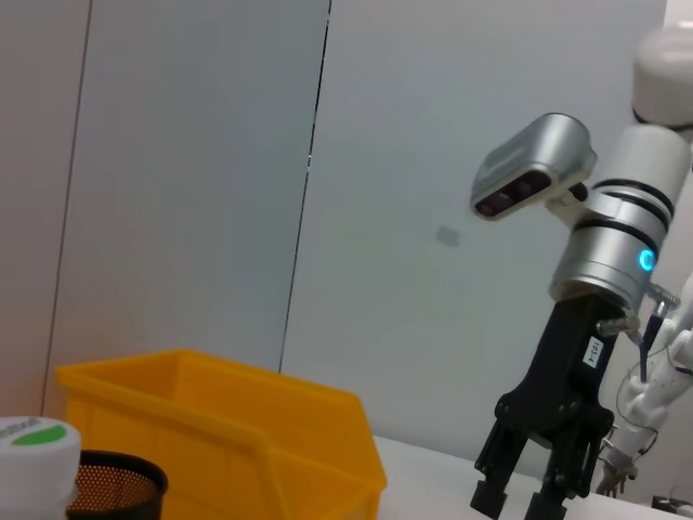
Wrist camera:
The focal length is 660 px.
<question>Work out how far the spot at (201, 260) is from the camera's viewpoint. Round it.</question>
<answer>Its depth is about 68 cm.</answer>
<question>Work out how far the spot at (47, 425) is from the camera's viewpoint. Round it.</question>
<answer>Its depth is about 20 cm.</answer>
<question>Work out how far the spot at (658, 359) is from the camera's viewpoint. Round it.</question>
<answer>Its depth is about 186 cm.</answer>
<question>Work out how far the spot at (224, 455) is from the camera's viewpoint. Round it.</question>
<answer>Its depth is about 42 cm.</answer>
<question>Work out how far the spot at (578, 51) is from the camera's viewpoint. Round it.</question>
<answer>Its depth is about 77 cm.</answer>
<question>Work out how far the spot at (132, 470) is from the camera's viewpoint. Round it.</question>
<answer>Its depth is about 38 cm.</answer>
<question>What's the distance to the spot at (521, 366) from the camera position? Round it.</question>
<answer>That's 79 cm.</answer>
